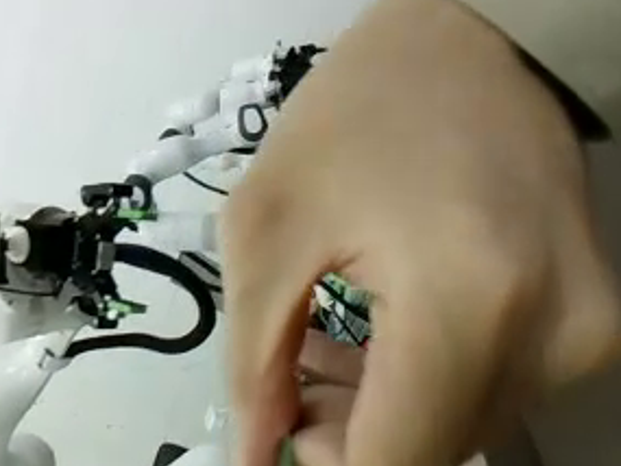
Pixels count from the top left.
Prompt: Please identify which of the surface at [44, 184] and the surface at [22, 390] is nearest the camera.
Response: the surface at [22, 390]

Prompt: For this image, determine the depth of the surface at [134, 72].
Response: 3.29 m

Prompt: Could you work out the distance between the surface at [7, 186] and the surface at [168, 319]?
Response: 1.01 m

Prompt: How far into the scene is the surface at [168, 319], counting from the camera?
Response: 3.71 m

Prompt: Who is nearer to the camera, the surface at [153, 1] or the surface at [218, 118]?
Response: the surface at [218, 118]

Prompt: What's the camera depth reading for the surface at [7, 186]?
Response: 3.46 m

